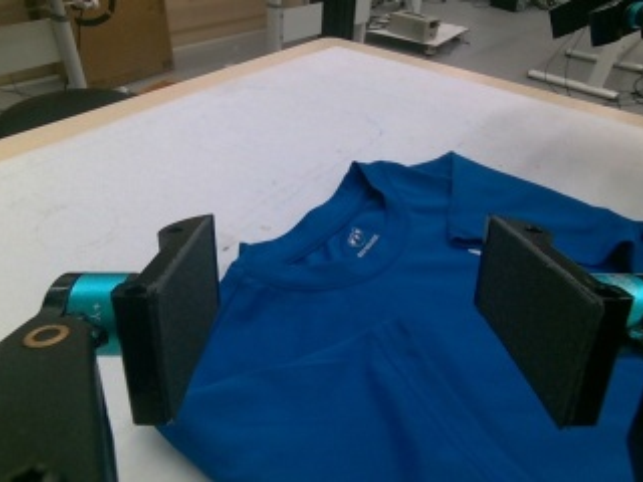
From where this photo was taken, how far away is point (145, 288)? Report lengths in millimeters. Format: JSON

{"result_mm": 72}

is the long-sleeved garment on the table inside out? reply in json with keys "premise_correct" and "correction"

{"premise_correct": false, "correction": "the sleeve you can see on the garment is short, not long"}

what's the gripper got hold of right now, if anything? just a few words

nothing, it's empty

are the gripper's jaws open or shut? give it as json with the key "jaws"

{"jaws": "open"}

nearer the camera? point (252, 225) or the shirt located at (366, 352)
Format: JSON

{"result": "shirt located at (366, 352)"}

